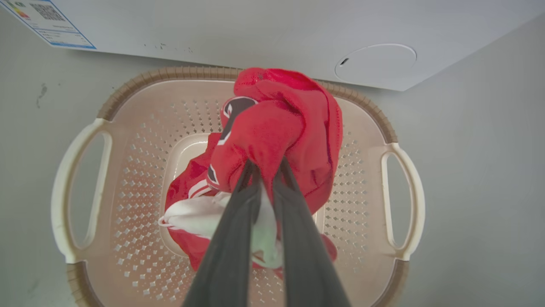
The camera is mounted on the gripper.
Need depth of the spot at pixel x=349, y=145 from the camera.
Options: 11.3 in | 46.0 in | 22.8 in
11.3 in

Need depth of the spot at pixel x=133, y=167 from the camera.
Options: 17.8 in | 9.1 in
9.1 in

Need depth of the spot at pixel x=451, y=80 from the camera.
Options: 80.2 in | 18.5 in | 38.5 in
18.5 in

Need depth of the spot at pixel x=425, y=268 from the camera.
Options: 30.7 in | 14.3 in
14.3 in

